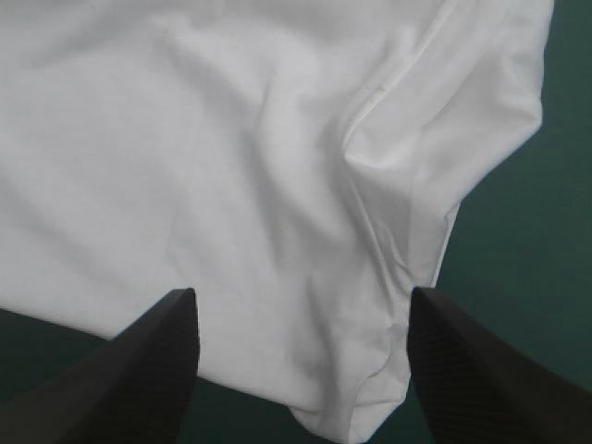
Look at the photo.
Prompt: Which way to the T-shirt at column 186, row 139 from the tool tip, left or right?
Response: left

Prompt: Left of the end effector or right of it, where's the cover at column 231, row 203?
Response: left

Prompt: What forward distance along the gripper's pointing direction separates the fingertips from the T-shirt at column 186, row 139? In mm, please. No need to be exact. Just the number.
Response: 159

Prompt: After a 300mm push forward along its pointing axis, is the end effector still shy of the cover at column 231, row 203? (Y/N)
Response: N

